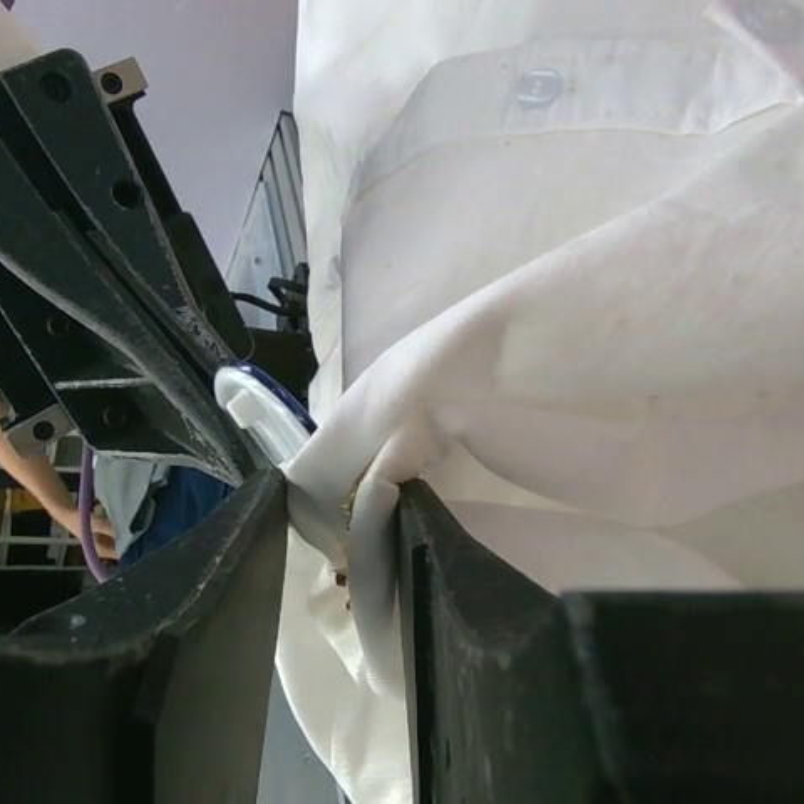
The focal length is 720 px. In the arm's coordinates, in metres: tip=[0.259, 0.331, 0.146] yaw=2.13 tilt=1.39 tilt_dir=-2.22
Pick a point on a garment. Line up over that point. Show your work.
Garment: at (699, 238)
Spot straight below the gripper: (340, 484)
Error right in the picture ≈ 0.052 m
Error up in the picture ≈ 0.044 m
Picture right, in the arm's axes = (cos(yaw), sin(yaw)) = (cos(2.13), sin(2.13)) = (-0.531, 0.848)
Picture up, in the arm's axes = (-sin(yaw), cos(yaw)) = (-0.848, -0.531)
Move = error right * picture right + error up * picture up = 0.052 * (-0.531, 0.848) + 0.044 * (-0.848, -0.531) = (-0.065, 0.021) m
Goal = tip + move = (0.259, 0.331) + (-0.065, 0.021) = (0.194, 0.352) m
Length of the move = sqrt((-0.065)^2 + 0.021^2) = 0.068 m
Already lined up (within 0.02 m)? 0.068 >= 0.02, so no
